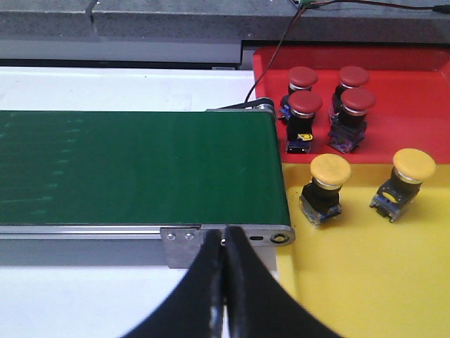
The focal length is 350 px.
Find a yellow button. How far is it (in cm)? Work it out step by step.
Position in the image: (330, 169)
Opposite edges: (310, 169), (350, 169)
Apparent size = 350 − 310 = 40 px
True size ≈ 3.6 cm
Depth = focal length × true size / apparent size = 350 × 3.6 / 40 = 31.5 cm
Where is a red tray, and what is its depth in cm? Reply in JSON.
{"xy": [410, 77], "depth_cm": 55.8}
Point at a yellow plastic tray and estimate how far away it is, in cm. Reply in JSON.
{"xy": [370, 274], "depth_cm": 33.2}
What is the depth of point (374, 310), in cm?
31.0
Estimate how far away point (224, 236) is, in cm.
10.7
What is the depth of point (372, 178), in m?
0.399
